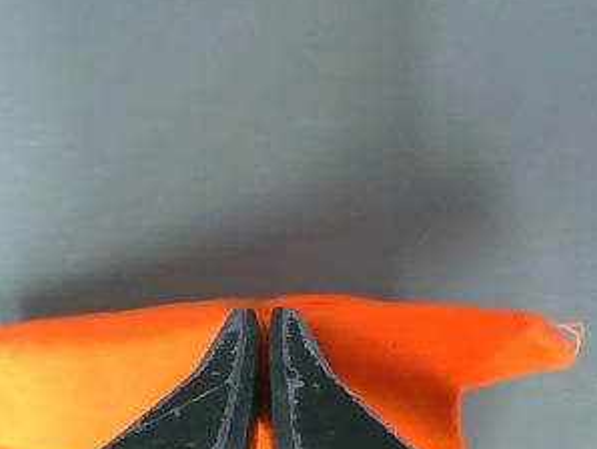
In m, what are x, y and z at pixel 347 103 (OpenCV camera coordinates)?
(0.012, -0.029, 0.186)

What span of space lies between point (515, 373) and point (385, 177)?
0.054 m

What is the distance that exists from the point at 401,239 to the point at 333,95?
3.9 cm

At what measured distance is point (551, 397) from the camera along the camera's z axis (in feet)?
0.649

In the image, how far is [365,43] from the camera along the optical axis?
0.592ft

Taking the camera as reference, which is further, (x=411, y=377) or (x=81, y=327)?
(x=81, y=327)

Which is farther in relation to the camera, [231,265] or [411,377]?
[231,265]

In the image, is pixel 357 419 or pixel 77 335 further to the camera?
pixel 77 335

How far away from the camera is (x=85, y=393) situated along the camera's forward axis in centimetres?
19.7

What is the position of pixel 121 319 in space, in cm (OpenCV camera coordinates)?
(-4.6, 2.4, 20.2)

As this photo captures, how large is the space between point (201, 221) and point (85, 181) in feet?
0.109

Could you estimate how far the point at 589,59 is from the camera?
0.171m

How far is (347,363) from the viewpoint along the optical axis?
0.533ft

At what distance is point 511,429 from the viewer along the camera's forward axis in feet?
0.666

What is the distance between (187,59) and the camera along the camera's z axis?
7.51 inches

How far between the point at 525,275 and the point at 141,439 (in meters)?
0.127

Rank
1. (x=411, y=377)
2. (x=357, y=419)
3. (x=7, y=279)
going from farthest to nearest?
(x=7, y=279)
(x=411, y=377)
(x=357, y=419)

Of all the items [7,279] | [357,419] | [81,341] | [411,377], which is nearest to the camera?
[357,419]

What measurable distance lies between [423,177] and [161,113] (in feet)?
0.220

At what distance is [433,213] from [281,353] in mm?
82

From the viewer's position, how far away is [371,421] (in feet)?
0.304

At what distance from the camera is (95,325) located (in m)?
0.202

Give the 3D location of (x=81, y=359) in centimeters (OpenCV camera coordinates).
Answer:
(-5.4, 3.4, 19.6)
